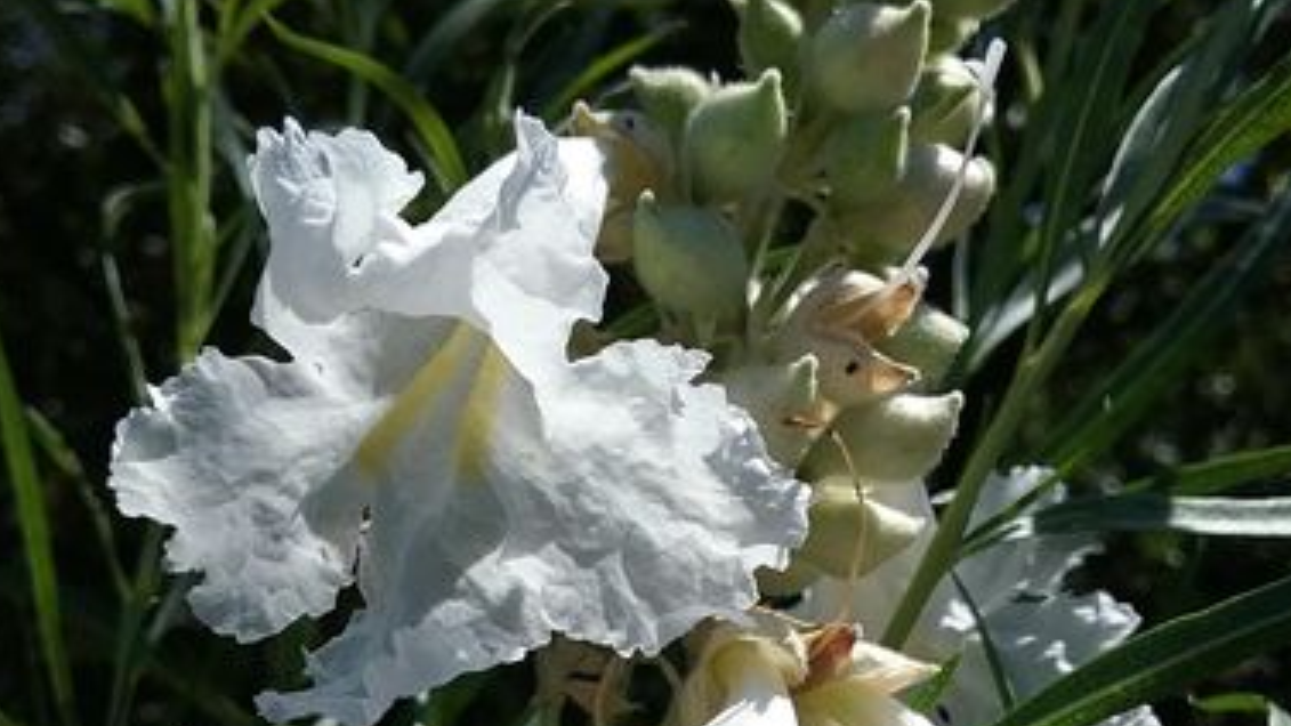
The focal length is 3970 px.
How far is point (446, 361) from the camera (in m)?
0.310
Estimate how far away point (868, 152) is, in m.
0.313
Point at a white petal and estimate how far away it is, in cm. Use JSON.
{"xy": [248, 487], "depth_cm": 29.9}
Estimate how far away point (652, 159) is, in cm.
32.2
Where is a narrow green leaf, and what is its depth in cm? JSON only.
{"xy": [1, 398], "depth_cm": 36.4}
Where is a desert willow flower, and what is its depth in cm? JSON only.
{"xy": [446, 440], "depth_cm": 30.6}
